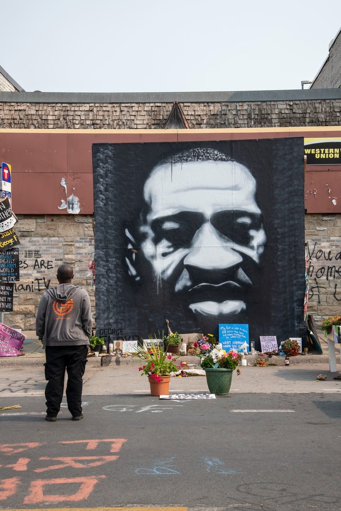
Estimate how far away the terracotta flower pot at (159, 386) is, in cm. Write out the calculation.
Endpoints: (147, 378), (170, 378)
Physical size ≈ 34.7 cm
Size in pixels = 170 − 147 = 23 px
Focal length ≈ 590 px
Depth = focal length × physical size ÷ size in pixels = 590 × 34.7 ÷ 23 = 890.1 cm
